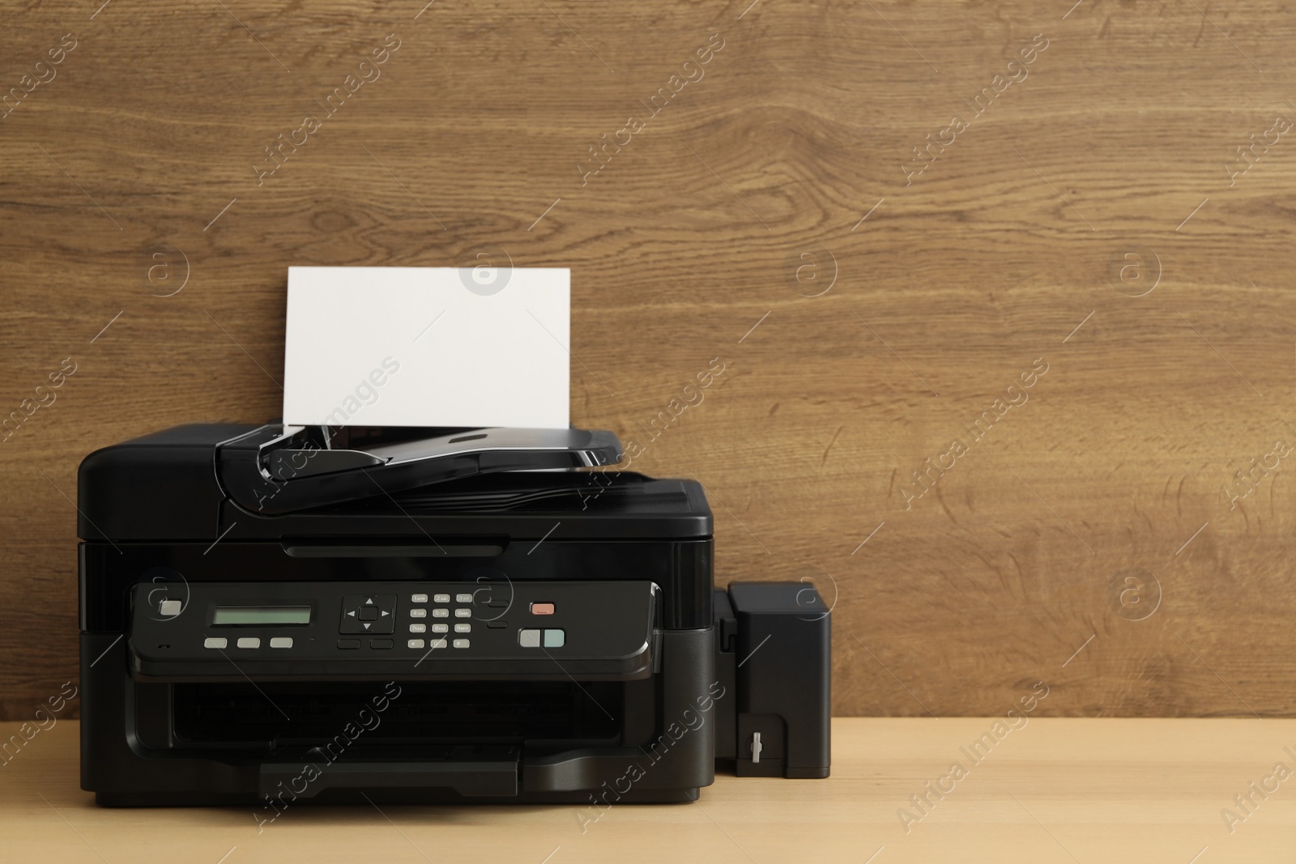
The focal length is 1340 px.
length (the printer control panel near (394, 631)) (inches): 13.4
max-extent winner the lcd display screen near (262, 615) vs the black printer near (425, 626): black printer
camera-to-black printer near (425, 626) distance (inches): 34.4
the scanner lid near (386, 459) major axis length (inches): 10.5
